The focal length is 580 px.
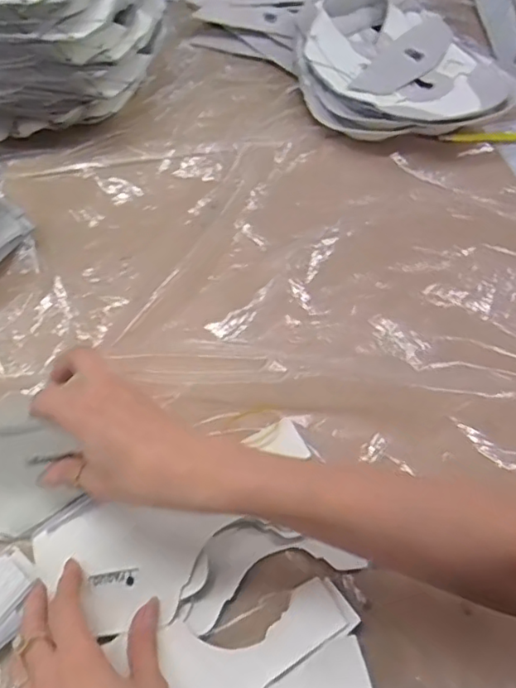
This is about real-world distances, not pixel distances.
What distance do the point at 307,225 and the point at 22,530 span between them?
1.194ft

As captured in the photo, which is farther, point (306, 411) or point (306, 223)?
point (306, 223)

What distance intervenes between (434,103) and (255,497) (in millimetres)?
468

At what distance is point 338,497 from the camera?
0.347 m

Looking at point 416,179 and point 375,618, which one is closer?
point 375,618

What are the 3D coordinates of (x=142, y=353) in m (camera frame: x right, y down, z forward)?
(-0.097, 0.007, 0.483)

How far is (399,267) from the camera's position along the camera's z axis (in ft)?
1.826

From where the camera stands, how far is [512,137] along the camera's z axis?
0.642 metres

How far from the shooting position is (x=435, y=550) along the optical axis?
34.6 cm

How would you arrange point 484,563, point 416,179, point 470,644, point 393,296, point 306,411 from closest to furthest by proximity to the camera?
point 484,563, point 470,644, point 306,411, point 393,296, point 416,179

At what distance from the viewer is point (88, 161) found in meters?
0.577

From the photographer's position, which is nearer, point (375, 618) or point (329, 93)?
point (375, 618)

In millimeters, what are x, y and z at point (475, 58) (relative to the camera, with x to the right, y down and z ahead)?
(251, -330, 661)

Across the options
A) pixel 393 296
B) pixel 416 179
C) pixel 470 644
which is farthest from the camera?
pixel 416 179

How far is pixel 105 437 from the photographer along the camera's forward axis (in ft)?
1.163

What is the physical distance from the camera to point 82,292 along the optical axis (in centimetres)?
51.3

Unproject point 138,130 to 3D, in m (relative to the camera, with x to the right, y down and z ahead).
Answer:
(-0.125, -0.225, 0.592)

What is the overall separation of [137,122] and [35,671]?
0.487 m

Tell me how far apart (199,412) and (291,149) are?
29.8 centimetres

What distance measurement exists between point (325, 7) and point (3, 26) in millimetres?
369

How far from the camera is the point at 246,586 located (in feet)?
1.429

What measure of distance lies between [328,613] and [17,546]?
0.225m

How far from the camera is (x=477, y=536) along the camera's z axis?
34.3cm
